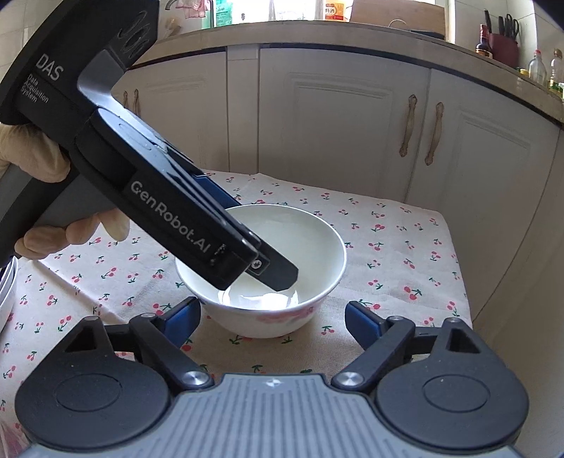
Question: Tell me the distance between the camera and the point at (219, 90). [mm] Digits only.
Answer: 573

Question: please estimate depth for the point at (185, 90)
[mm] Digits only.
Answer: 600

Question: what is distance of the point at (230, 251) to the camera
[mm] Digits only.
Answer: 94

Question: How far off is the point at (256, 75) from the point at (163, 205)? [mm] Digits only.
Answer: 579

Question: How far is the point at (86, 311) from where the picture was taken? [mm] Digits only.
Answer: 176

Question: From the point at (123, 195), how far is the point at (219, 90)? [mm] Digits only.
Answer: 623

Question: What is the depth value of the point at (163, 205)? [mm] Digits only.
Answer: 82

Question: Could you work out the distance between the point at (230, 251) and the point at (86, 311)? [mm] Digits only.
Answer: 175

